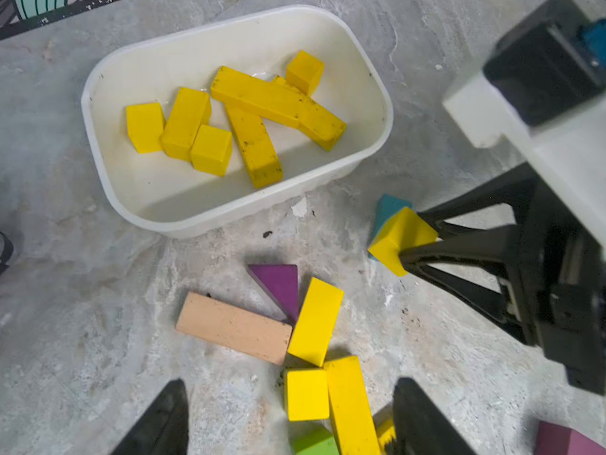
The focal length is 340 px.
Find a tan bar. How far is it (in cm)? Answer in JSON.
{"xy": [232, 326], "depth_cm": 26.7}
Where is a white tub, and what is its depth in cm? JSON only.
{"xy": [376, 102], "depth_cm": 30.8}
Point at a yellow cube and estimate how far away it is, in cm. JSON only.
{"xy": [308, 395], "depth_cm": 24.4}
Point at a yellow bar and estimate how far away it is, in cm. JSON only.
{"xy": [354, 416], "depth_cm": 25.5}
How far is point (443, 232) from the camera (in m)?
0.231
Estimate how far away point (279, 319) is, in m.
0.288
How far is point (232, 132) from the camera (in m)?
0.340
